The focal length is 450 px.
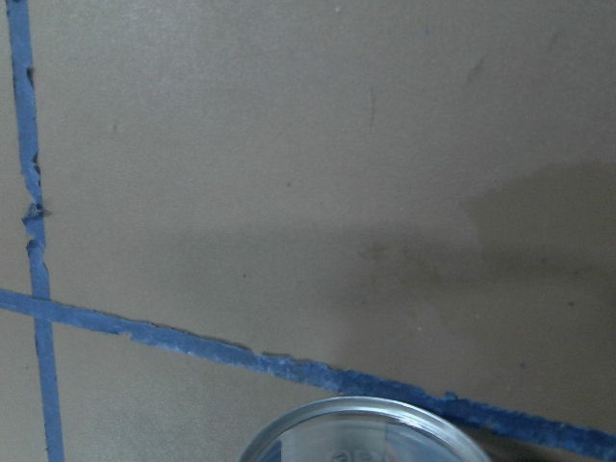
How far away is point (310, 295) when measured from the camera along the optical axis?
15.5 cm

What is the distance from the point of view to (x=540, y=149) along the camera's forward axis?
0.407ft

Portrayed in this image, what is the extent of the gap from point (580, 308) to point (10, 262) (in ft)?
0.722

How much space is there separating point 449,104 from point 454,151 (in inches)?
0.53

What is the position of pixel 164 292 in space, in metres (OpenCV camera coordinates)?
(-0.056, 0.023, 0.174)

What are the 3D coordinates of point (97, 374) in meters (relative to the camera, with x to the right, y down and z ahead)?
(-0.092, 0.061, 0.194)

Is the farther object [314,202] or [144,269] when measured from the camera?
[144,269]

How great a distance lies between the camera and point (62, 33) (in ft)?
0.532

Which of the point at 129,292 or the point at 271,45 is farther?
the point at 129,292

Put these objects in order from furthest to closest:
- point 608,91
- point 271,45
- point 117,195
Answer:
point 117,195
point 271,45
point 608,91

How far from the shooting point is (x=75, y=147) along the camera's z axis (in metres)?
0.171

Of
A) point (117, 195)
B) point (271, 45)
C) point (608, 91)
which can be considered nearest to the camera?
point (608, 91)

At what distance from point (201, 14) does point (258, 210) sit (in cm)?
6.6

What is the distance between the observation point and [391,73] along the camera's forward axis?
0.131 metres

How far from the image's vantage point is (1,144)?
182 mm

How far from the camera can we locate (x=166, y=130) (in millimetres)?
158

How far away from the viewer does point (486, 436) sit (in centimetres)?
14.7

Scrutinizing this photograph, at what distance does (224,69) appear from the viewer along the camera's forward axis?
5.77 inches

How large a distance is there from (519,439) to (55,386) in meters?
0.193

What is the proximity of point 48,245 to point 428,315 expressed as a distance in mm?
154

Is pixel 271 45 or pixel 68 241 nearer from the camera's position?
pixel 271 45

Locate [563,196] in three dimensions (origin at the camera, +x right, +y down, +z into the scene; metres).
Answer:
(0.071, -0.010, 0.125)

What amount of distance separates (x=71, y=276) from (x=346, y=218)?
120mm
